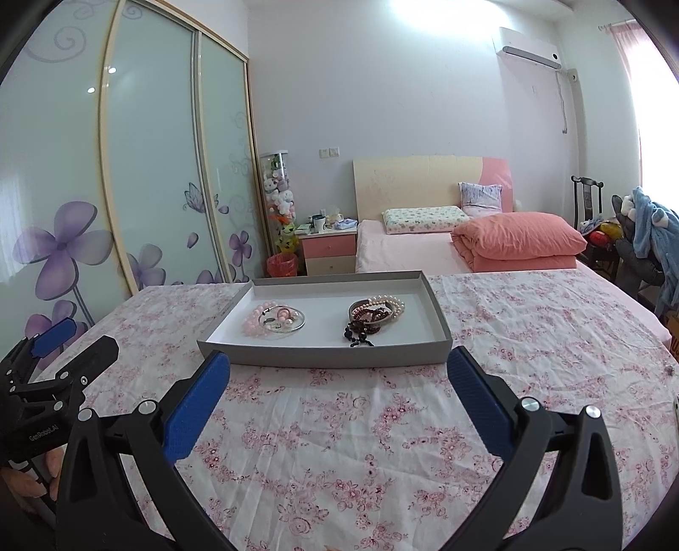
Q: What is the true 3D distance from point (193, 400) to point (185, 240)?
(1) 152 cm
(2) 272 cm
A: (1) 152 cm
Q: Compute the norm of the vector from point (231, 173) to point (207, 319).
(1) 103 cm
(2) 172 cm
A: (2) 172 cm
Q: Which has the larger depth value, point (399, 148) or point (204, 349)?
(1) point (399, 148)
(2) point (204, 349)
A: (1) point (399, 148)
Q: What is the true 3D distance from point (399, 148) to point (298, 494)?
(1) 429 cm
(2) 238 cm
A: (2) 238 cm
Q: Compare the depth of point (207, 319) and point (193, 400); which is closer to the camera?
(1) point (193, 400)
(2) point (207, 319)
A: (1) point (193, 400)
